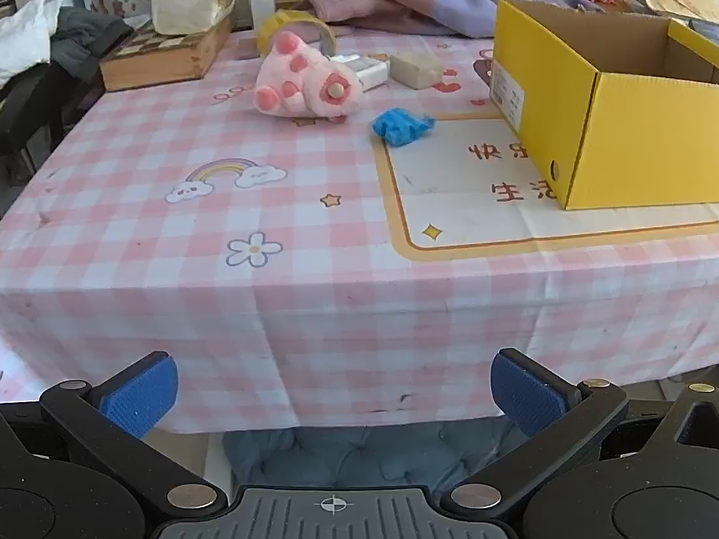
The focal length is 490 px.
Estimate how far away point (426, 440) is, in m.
0.893
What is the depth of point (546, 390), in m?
0.103
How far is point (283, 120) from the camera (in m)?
0.487
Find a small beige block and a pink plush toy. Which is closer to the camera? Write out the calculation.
Small beige block: pixel (411, 69), depth ≈ 52.2 cm
Pink plush toy: pixel (296, 83), depth ≈ 44.2 cm
Compare the depths: 44.2 < 52.2
Answer: pink plush toy
